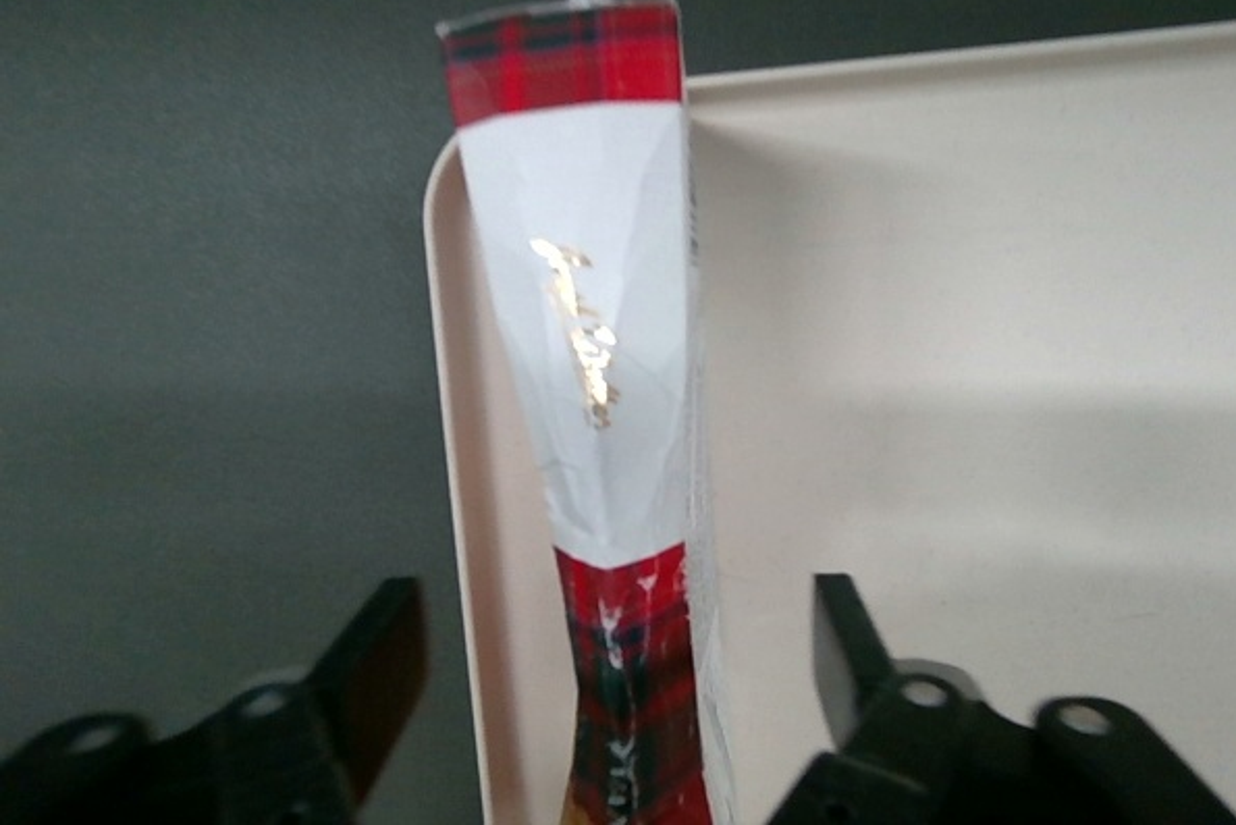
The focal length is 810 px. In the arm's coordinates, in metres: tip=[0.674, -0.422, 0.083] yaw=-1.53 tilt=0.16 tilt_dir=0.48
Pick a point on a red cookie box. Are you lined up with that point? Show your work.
Red cookie box: pixel (605, 410)
Going straight down, the gripper lands at: (611, 595)
Error right in the image ≈ 0.004 m
Error up in the image ≈ 0.042 m
Image right, in the arm's axes = (cos(yaw), sin(yaw)) = (cos(-1.53), sin(-1.53)) = (0.041, -0.999)
Image up, in the arm's axes = (-sin(yaw), cos(yaw)) = (0.999, 0.041)
Move = error right · image right + error up · image up = 0.004 · (0.041, -0.999) + 0.042 · (0.999, 0.041) = (0.042, -0.002) m
New position = tip + move = (0.674, -0.422) + (0.042, -0.002) = (0.716, -0.424) m
Distance to move = √(0.042² + (-0.002)²) = 0.042 m
Lined up (within 0.02 m)? 0.042 ≥ 0.02, so no
